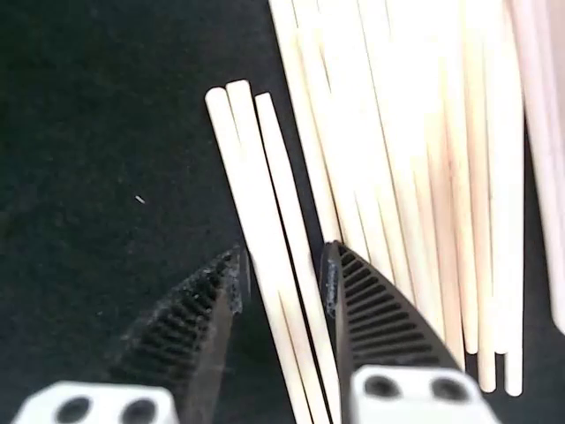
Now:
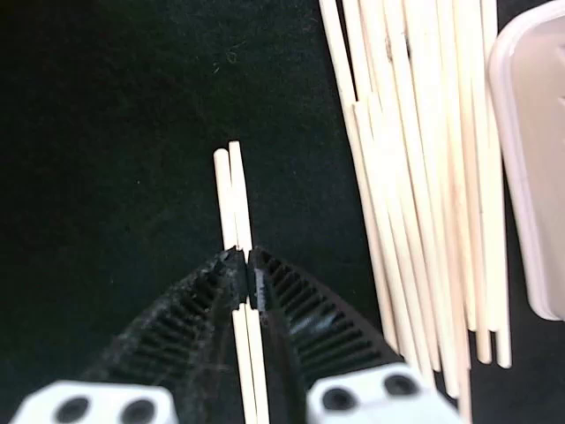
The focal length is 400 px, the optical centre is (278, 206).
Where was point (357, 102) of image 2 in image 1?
[299, 29]
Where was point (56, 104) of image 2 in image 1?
out of view
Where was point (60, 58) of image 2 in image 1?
out of view
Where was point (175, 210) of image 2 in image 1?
[38, 193]
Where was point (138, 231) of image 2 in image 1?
out of view
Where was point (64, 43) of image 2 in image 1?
out of view
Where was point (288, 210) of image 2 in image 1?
[208, 193]
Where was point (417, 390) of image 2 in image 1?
on the gripper
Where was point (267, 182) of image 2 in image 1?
[172, 153]
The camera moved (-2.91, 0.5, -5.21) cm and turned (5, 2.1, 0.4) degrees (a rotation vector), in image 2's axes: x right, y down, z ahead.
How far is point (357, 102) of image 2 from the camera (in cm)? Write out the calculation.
In image 1: (299, 29)
Lens distortion: small
Corrected for the turn = (299, 29) rotated by (-5, -2.1, -0.4) degrees = (283, 69)
Disparity in x = 283 − 357 = -74 px
Pixels from centre = 283 − 278 = 5 px
Depth = (focal length × move right − pixels from centre × move ahead) / disparity = (400 × (-2.91) − 5 × (-5.21)) / (-74) = (-1164 − (-26.05)) / (-74) = -1137.95 / (-74) = 15.4 cm
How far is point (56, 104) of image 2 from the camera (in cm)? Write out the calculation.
In image 1: out of view, so can't triangulate
Depth ≈ 14.4 cm
